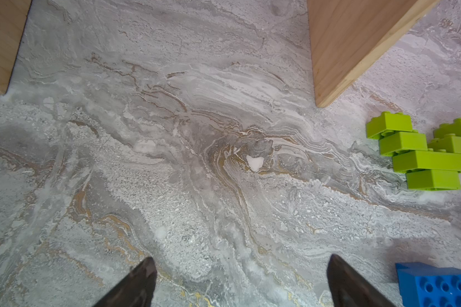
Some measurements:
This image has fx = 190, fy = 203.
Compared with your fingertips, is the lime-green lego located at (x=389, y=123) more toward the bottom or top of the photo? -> top
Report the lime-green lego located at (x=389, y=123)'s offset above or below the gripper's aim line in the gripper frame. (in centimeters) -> up: 2.6 cm
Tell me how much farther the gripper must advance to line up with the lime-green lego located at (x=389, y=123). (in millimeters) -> 145 mm
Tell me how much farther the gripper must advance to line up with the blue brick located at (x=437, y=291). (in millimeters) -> 40 mm
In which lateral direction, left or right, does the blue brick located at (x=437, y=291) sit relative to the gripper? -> right
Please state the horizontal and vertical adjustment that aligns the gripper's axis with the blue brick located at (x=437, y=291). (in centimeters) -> right: 18.1 cm; down: 9.3 cm
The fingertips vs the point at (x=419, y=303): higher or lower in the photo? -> higher
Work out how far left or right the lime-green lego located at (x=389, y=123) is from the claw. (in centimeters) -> right: 16.8 cm
